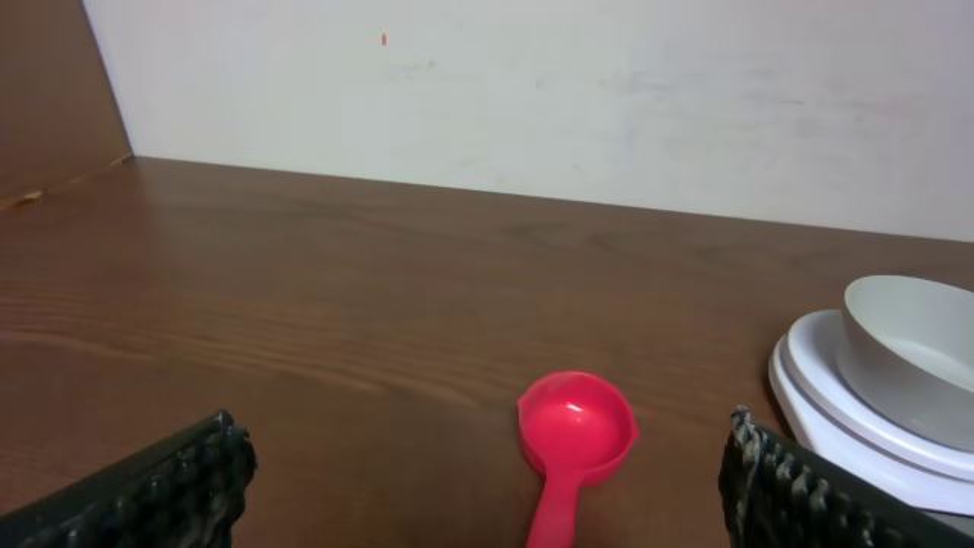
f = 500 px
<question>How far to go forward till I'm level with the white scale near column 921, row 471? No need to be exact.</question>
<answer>0.12m</answer>
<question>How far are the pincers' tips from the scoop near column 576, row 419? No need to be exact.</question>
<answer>0.22m</answer>
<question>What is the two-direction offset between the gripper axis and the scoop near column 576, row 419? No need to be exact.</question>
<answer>right by 0.05m, down by 0.14m</answer>
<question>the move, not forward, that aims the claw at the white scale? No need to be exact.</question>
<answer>right by 0.24m, down by 0.14m</answer>
